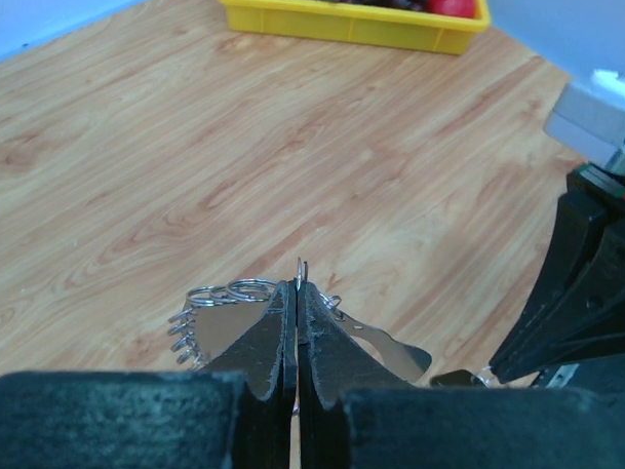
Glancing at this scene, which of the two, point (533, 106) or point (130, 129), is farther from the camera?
point (533, 106)

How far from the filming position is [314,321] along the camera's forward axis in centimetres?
10.6

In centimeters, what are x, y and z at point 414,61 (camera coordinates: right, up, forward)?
(14.6, 24.9, 64.3)

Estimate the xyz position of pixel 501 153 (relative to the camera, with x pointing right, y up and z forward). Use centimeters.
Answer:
(24.0, 10.3, 57.2)

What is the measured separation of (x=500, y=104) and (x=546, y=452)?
66.4 cm

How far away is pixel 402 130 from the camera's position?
573 mm

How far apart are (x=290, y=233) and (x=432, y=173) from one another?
194 millimetres

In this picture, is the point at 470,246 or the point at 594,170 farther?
the point at 470,246

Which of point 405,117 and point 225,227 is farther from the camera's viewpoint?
point 405,117

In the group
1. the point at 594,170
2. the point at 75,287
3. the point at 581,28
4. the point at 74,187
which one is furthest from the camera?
the point at 581,28

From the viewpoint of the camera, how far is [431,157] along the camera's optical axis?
1.826 ft

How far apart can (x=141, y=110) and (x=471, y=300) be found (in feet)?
1.46

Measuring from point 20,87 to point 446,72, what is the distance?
567mm

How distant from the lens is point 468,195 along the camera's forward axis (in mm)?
533

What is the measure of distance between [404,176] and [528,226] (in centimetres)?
15.3

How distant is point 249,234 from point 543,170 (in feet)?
1.24

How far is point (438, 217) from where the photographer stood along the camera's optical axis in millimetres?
513

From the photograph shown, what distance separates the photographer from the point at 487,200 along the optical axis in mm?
533

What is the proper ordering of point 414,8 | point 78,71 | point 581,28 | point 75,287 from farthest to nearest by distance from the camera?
point 581,28 > point 414,8 > point 78,71 > point 75,287

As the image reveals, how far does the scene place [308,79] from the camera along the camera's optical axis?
23.65 inches

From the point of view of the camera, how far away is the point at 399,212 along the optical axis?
51.0 cm

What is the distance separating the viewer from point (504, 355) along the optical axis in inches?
10.43

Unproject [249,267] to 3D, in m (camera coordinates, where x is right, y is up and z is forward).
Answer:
(-0.065, -0.034, 0.455)
